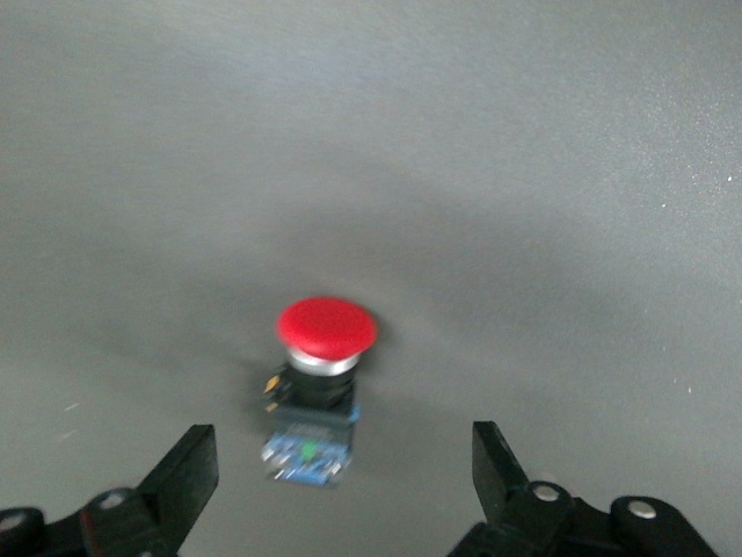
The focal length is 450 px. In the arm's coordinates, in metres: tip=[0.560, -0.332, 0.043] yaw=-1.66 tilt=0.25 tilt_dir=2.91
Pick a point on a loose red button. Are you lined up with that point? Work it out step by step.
Loose red button: at (321, 384)
Spot straight below the gripper: (352, 411)
Gap right in the picture ≈ -0.011 m
Gap up in the picture ≈ 0.015 m
Picture right, in the arm's axes = (cos(yaw), sin(yaw)) = (cos(-1.66), sin(-1.66)) = (-0.089, -0.996)
Picture up, in the arm's axes = (-sin(yaw), cos(yaw)) = (0.996, -0.089)
Move = gap right * picture right + gap up * picture up = -0.011 * (-0.089, -0.996) + 0.015 * (0.996, -0.089) = (0.016, 0.010) m
New position = tip + move = (0.560, -0.332) + (0.016, 0.010) = (0.576, -0.322) m
Distance to move = sqrt(0.016^2 + 0.010^2) = 0.019 m
Lined up (within 0.02 m)? 0.019 < 0.02, so yes
